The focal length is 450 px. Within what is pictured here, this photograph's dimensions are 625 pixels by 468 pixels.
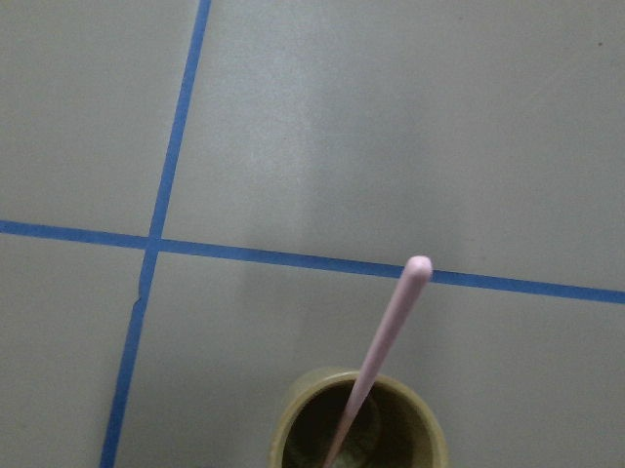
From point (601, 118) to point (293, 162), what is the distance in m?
0.279

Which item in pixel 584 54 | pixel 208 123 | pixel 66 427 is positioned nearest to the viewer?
pixel 66 427

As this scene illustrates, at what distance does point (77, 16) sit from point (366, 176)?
0.294 meters

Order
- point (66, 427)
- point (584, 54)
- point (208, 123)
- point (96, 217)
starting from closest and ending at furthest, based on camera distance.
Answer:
point (66, 427) < point (96, 217) < point (208, 123) < point (584, 54)

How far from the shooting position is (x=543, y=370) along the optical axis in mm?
345

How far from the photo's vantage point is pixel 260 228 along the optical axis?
14.18 inches

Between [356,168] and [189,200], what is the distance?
0.139 metres

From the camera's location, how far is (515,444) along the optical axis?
0.330m

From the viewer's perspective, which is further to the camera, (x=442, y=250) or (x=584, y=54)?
(x=584, y=54)

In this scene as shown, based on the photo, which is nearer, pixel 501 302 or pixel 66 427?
pixel 66 427

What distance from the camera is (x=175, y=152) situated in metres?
0.372

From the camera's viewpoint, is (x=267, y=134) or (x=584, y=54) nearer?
(x=267, y=134)

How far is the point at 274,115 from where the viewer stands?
0.386m

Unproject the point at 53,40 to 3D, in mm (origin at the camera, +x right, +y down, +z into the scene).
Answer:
(-228, -168, 393)

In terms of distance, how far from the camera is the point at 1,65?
0.384m

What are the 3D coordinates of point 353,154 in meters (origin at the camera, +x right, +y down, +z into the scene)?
(0.033, -0.066, 0.381)

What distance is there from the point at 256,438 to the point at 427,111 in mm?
298

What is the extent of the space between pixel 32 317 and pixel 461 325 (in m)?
0.323

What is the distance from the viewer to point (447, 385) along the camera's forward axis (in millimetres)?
338

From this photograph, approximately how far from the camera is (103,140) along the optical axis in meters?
0.371

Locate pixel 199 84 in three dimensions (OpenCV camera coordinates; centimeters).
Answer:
(-9.8, -12.8, 38.9)

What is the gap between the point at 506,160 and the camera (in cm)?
38.7

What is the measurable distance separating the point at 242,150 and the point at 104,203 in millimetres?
117
